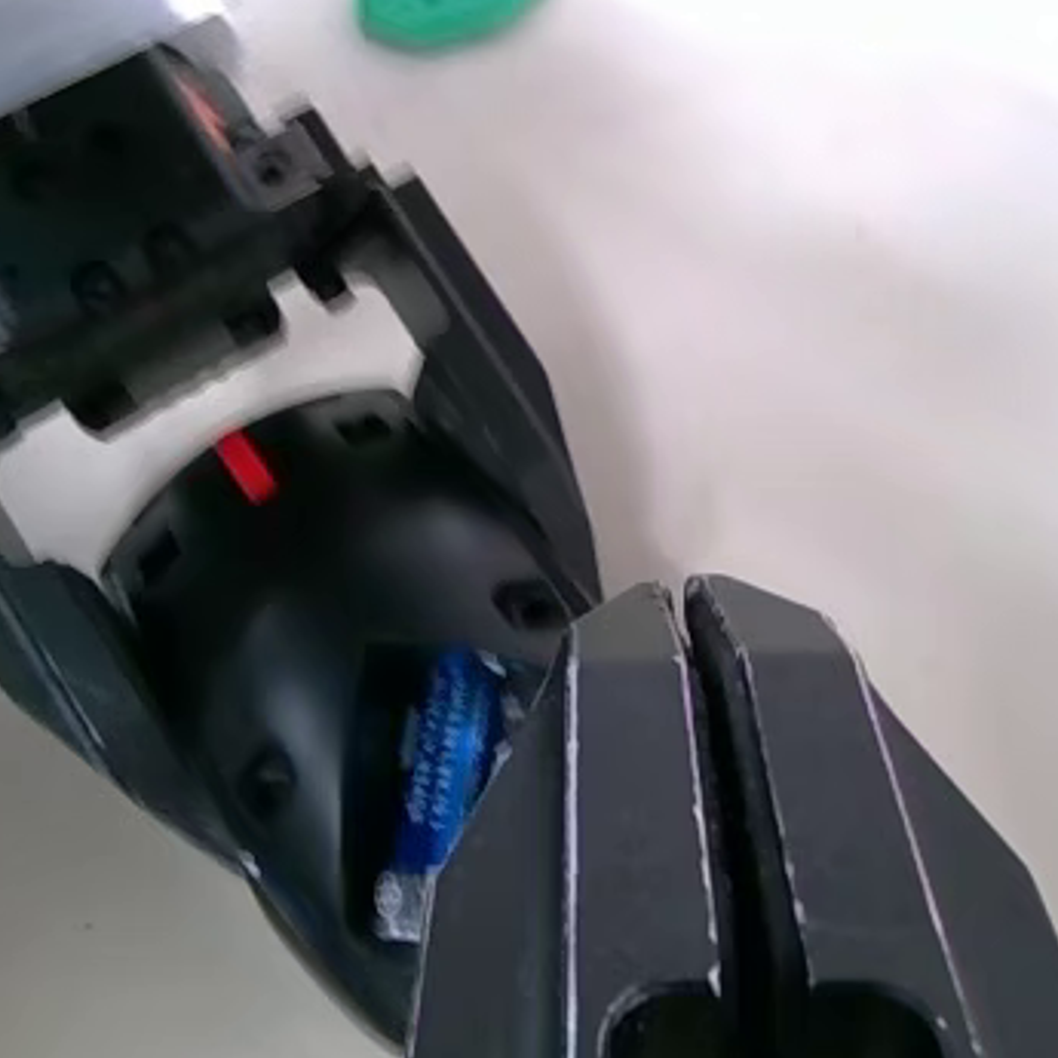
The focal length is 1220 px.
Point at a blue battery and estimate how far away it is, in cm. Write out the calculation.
Location: (455, 731)
Edge pixels: (387, 939), (482, 654)
Apparent span = sqrt((482 - 387)^2 + (939 - 654)^2) = 300 px
True span ≈ 3.7 cm
Distance = focal length * true span / apparent span = 1220 * 3.7 / 300 = 15.0 cm
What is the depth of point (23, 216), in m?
0.149
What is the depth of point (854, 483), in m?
0.191
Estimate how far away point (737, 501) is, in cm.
19.3
